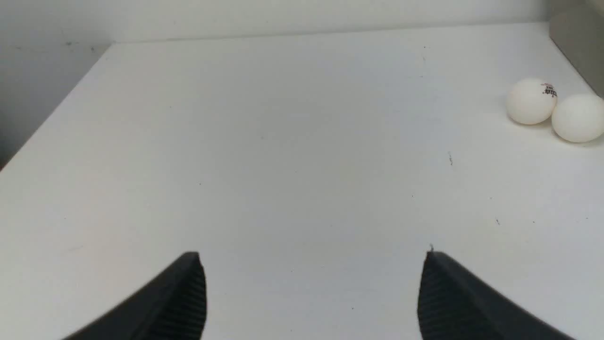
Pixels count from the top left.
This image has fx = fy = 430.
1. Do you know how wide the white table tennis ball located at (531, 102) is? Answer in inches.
1.4 in
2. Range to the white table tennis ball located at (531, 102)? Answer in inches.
14.1 in
